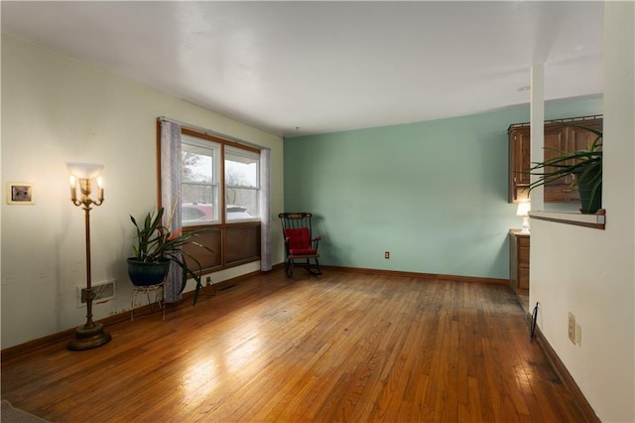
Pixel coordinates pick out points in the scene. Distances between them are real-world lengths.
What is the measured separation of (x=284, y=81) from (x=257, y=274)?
3.14m

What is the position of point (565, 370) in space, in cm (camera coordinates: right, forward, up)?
(159, 189, -102)

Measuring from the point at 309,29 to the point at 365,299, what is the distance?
293 cm

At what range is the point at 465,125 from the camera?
445cm

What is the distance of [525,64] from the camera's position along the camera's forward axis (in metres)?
2.82

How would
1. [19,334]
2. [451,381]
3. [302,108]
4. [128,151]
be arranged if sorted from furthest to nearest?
[302,108] > [128,151] > [19,334] > [451,381]

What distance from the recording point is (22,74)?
2344 mm

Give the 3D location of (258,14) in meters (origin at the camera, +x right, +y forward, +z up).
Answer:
(-0.41, 2.05, 1.37)

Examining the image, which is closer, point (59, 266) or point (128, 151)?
point (59, 266)

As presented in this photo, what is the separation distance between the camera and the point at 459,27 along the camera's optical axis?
7.27 ft

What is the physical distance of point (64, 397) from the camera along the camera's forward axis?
1771 millimetres

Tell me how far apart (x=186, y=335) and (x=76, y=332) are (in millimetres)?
834

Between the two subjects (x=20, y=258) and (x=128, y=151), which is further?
(x=128, y=151)

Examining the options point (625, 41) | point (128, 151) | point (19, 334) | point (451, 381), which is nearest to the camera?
point (625, 41)

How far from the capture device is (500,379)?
1915 millimetres

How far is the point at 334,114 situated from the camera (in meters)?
4.36

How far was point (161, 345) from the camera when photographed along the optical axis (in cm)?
246

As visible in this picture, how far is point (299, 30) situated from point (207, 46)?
80 centimetres

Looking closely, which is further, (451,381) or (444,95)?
(444,95)

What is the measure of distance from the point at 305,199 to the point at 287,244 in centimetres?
115

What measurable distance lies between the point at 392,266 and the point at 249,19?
404cm

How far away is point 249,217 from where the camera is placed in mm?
5012

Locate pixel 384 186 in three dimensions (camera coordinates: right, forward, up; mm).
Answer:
(1135, 4996, 429)
